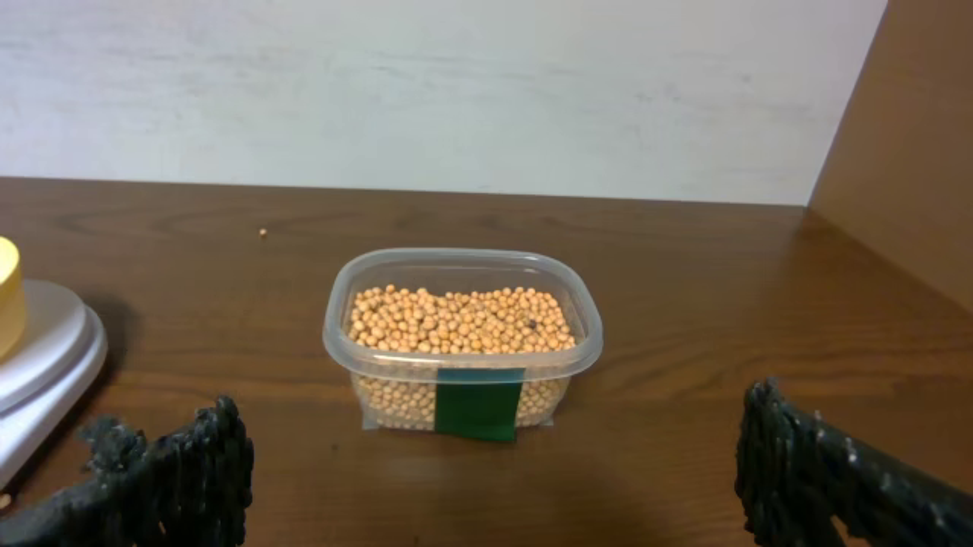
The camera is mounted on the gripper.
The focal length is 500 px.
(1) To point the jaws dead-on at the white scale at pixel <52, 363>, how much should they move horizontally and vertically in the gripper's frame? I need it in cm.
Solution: Go 24.1 cm to the left and 9.0 cm down.
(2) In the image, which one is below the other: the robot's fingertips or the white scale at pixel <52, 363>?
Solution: In the image, the robot's fingertips are below the white scale at pixel <52, 363>.
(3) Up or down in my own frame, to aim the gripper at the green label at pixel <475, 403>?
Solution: For pointing at the green label at pixel <475, 403>, the required vertical shift in the gripper's own frame is down.
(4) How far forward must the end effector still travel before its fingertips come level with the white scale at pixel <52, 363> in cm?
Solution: Roughly 15.4 cm.
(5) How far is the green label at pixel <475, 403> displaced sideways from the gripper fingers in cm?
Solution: Close to 0.4 cm to the left.
